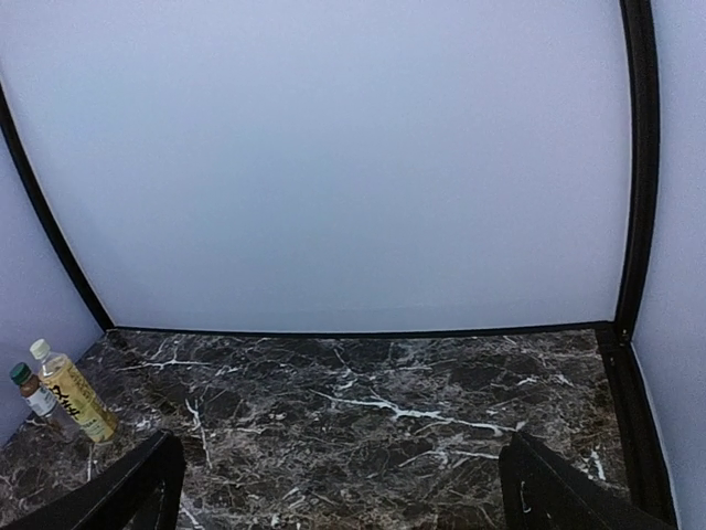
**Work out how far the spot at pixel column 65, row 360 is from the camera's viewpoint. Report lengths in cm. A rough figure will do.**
46 cm

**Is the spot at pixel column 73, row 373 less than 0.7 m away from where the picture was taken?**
yep

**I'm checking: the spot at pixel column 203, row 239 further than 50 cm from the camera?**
yep

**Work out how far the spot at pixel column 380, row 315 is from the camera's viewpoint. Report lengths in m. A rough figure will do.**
0.62 m

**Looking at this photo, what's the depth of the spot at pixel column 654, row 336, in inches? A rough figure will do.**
15 in

